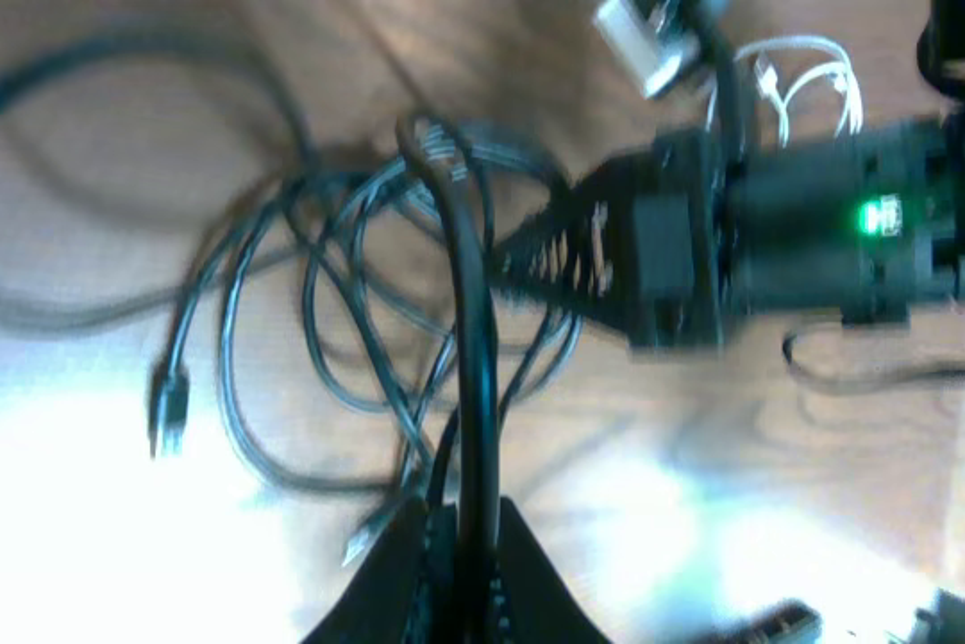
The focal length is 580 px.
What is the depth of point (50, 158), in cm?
19.4
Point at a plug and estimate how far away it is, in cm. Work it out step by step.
Location: (170, 378)
Endpoints: (164, 454), (171, 368)
Size in pixels = sqrt((171 - 164)^2 + (454 - 368)^2) = 86 px
Actual size: about 3.4 cm
Distance from the camera = focal length * actual size / size in pixels = 580 * 3.4 / 86 = 22.9 cm
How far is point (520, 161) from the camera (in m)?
0.301
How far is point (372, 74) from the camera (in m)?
0.252
